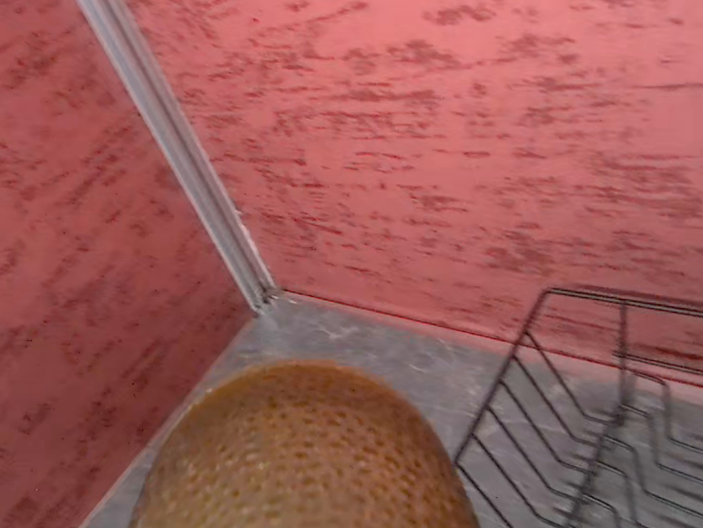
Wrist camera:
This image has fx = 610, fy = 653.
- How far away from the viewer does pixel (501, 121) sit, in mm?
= 515
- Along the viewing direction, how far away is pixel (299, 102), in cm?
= 63.7
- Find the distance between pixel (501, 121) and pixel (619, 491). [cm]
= 29.8
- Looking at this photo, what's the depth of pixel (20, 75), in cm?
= 64.4
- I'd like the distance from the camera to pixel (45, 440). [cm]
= 71.3
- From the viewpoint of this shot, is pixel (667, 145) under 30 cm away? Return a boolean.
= false
